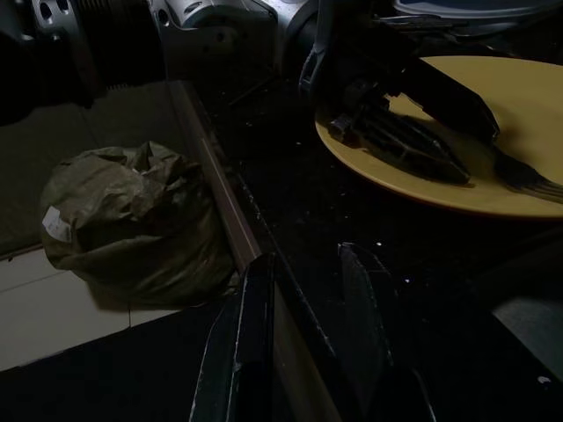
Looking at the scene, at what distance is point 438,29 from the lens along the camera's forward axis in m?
0.434

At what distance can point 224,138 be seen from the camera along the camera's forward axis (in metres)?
0.293

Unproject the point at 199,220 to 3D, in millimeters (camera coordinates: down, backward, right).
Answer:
(51, -1016, -233)

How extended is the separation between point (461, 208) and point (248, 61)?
0.179m

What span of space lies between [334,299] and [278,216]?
0.067 meters

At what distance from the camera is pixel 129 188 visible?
93.1 cm

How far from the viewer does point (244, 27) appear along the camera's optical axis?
9.15 inches

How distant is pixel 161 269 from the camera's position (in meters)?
1.006

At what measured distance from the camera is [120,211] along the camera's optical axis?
0.911m

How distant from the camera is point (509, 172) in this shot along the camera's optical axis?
0.203 m

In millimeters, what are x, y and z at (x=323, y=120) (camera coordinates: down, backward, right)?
(-56, -244, 30)

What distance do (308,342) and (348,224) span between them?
7.1 centimetres

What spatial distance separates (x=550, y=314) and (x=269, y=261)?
14.6 cm

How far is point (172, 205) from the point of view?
97.3 centimetres

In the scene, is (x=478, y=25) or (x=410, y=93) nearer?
(x=410, y=93)

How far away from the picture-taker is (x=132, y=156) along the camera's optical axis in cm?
103.9

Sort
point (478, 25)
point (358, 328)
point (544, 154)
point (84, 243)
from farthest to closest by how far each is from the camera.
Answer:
point (84, 243)
point (478, 25)
point (544, 154)
point (358, 328)

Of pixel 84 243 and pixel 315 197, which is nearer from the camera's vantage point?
pixel 315 197

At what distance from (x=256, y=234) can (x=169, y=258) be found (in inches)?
34.05

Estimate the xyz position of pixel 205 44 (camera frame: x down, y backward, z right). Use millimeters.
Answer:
(-103, -231, -49)

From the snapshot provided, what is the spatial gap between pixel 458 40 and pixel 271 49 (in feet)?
0.913

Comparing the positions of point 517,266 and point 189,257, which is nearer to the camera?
point 517,266

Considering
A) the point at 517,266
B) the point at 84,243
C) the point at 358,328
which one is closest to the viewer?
the point at 358,328
